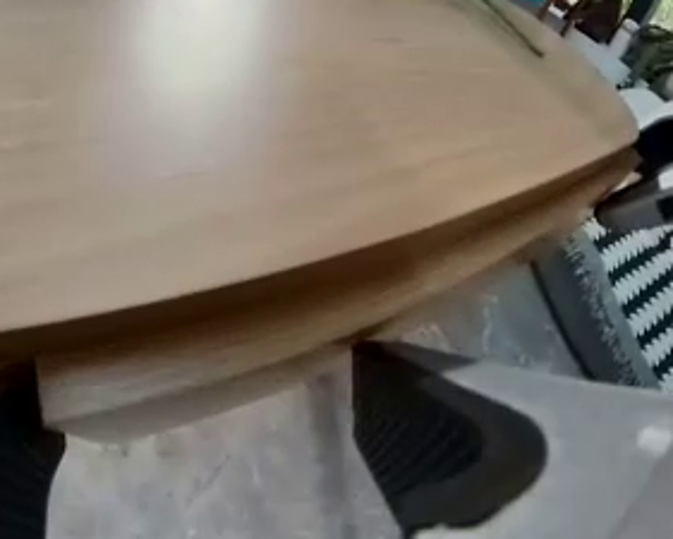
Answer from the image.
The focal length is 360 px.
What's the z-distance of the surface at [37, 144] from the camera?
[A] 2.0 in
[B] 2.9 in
A
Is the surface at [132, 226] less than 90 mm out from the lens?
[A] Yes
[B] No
A
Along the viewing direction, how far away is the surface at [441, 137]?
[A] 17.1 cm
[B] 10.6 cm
B
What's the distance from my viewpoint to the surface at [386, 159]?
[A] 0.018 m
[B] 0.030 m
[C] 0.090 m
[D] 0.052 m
C
